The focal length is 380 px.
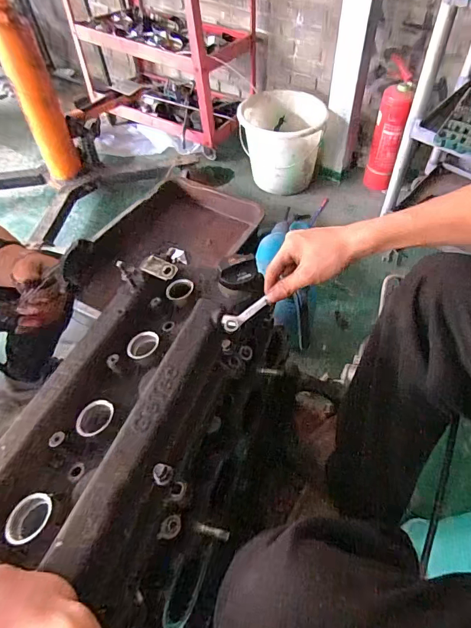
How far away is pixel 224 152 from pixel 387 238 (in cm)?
142.2

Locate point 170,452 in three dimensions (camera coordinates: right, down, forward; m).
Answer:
(-0.059, 0.131, 0.416)

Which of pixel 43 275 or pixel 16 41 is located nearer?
pixel 43 275

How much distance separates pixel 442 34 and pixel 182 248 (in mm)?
994

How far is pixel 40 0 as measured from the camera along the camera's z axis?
193.9cm

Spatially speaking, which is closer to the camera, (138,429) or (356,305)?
(138,429)

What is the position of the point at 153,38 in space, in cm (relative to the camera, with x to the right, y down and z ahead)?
(-31.3, -108.0, 140.8)

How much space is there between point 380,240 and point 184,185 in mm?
1165

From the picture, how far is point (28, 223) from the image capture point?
147.6 centimetres

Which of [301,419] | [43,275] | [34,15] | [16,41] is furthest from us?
[34,15]

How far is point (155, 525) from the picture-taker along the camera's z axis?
40.0cm

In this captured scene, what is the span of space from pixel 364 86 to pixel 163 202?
3.102 ft

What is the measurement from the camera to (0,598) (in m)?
0.306

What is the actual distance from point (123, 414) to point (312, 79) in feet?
5.389

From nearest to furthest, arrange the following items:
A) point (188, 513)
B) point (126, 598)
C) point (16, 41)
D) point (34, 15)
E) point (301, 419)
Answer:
point (126, 598)
point (188, 513)
point (301, 419)
point (16, 41)
point (34, 15)

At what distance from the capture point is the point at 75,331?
46.96 inches

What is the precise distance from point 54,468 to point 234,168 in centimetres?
147.5

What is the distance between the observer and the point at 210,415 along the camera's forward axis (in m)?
0.455

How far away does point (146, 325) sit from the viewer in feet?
1.622

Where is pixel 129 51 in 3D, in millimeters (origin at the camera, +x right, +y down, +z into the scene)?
(-409, -1037, 1438)

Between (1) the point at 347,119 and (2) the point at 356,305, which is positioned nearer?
(2) the point at 356,305

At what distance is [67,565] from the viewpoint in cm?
34.1

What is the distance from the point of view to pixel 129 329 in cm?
48.1
